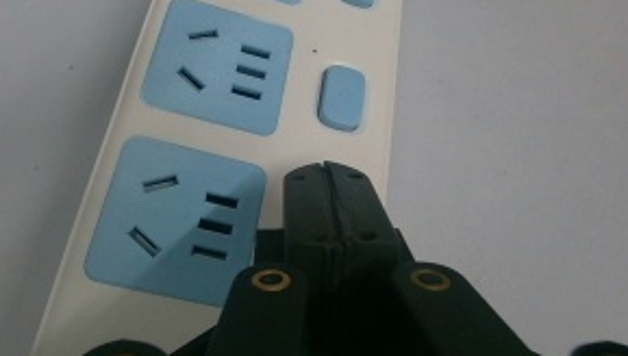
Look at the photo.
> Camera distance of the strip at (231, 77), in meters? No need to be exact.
0.12
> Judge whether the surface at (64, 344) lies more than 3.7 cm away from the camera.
yep
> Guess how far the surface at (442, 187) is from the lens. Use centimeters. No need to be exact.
16
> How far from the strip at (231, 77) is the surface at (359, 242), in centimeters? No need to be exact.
6
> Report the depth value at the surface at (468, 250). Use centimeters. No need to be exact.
16
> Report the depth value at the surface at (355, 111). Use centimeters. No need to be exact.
13
